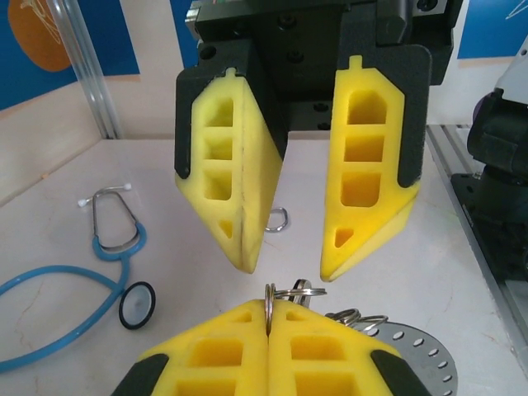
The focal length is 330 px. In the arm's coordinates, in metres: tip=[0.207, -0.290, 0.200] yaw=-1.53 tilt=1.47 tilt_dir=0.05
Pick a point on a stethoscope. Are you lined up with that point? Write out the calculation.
Stethoscope: pixel (138, 299)
Going straight down, the gripper lands: below the image
Gap right in the image ≈ -0.153 m
Gap up in the image ≈ 0.167 m
Image right, in the arm's axes = (cos(yaw), sin(yaw)) = (cos(-1.53), sin(-1.53)) = (0.041, -0.999)
Image up, in the arm's axes = (-sin(yaw), cos(yaw)) = (0.999, 0.041)
Move = gap right * image right + gap up * image up = -0.153 * (0.041, -0.999) + 0.167 * (0.999, 0.041) = (0.161, 0.160) m
Goal = tip + move = (0.207, -0.290) + (0.161, 0.160) = (0.368, -0.130) m
Distance to move = sqrt(0.161^2 + 0.160^2) = 0.227 m
Lined up (within 0.02 m)? 0.227 >= 0.02, so no
